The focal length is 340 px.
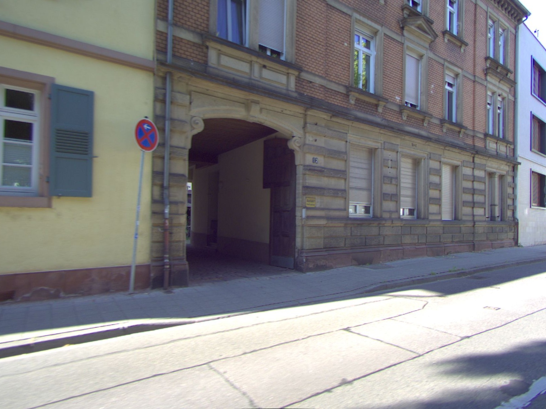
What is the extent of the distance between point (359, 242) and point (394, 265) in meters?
1.21

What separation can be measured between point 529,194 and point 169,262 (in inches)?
816

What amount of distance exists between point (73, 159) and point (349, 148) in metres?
7.45

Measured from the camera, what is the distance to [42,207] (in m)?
5.75

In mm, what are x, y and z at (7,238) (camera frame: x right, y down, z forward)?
(-4286, 534, 5499)

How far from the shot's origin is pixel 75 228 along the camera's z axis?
5.98 meters

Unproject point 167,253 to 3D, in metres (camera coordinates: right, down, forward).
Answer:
(-2.12, 0.96, 6.79)

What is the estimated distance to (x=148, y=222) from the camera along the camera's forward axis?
21.9 feet

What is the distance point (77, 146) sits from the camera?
6014mm

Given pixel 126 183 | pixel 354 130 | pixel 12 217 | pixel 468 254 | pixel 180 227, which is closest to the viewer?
pixel 12 217

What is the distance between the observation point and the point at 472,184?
1446 cm

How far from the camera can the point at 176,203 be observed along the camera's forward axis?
6.91 m

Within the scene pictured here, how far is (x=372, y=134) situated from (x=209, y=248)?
7942 mm

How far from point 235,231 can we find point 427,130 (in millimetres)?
8030

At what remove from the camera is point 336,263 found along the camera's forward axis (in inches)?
376

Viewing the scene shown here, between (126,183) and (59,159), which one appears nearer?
(59,159)

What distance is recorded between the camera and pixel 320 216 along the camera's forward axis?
9.20m

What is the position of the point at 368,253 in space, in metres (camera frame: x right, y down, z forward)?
(2.98, 1.47, 10.38)

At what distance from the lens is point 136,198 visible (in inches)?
248

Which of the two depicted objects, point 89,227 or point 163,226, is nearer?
point 89,227

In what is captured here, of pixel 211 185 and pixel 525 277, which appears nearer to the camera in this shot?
pixel 525 277

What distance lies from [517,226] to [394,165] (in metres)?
10.9

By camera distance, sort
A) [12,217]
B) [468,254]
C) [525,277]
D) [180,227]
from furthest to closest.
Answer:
[468,254], [525,277], [180,227], [12,217]
